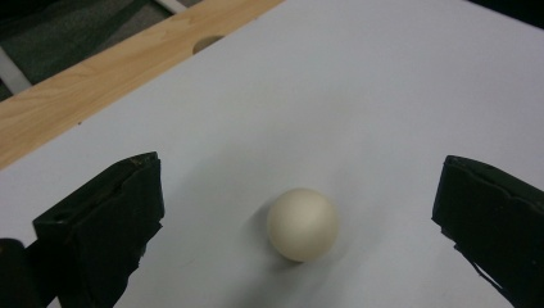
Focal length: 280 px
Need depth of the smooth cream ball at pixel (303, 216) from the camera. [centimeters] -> It's roughly 14.0 cm from the lens.
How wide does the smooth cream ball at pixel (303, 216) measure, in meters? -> Something like 0.038 m.
